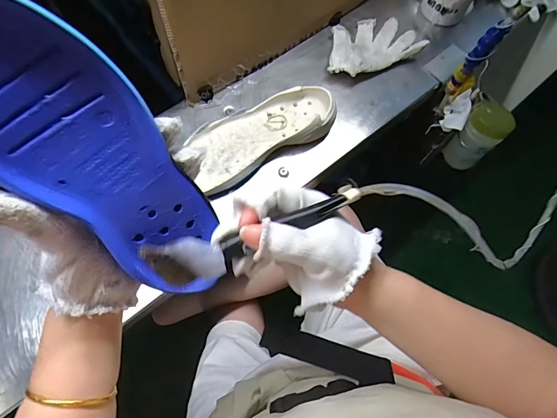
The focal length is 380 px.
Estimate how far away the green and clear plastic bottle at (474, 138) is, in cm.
73.7
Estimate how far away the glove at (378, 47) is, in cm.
66.5
